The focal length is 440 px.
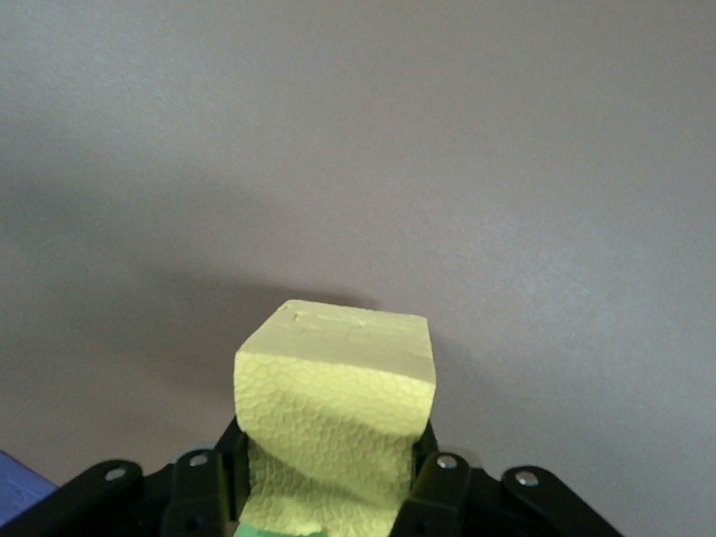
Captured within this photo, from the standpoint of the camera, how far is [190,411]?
21.9 centimetres

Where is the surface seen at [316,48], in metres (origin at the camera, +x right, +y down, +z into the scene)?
(-0.022, -0.108, 0.206)

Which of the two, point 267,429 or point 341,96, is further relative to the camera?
point 341,96

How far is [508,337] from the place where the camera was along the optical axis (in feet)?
0.739

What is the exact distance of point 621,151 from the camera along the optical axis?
0.220 meters

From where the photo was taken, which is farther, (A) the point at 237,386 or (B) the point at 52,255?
(B) the point at 52,255

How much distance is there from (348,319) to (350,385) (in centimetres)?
4.1

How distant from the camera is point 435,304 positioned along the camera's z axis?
22.1 cm

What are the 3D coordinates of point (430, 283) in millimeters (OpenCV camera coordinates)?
(35, 5, 220)

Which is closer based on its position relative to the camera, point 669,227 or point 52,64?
point 52,64

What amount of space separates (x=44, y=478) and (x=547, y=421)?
0.261 metres

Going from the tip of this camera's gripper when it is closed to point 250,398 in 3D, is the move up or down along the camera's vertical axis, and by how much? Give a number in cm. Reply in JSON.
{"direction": "up", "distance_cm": 2.6}

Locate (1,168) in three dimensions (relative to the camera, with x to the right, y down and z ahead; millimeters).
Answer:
(-170, -49, 203)

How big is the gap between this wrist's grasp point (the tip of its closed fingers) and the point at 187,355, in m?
0.095

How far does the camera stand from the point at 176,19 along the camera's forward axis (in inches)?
7.93

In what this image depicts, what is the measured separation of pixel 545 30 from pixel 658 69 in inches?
2.44

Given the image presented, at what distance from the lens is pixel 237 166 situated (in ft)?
0.686

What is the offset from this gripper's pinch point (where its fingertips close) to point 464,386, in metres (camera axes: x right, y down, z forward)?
(0.064, -0.003, 0.062)

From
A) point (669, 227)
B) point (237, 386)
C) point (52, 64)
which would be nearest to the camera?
point (237, 386)

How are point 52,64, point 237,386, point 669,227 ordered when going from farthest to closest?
point 669,227
point 52,64
point 237,386

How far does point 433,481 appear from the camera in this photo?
0.106 metres

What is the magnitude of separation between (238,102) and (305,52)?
40mm

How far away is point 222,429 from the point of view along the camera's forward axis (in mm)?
221

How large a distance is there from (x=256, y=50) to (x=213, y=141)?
0.048 meters

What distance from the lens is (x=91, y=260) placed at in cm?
20.9

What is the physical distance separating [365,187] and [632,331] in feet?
0.529

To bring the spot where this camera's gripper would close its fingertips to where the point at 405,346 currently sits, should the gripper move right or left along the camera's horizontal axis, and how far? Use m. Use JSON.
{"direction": "right", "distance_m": 0.025}
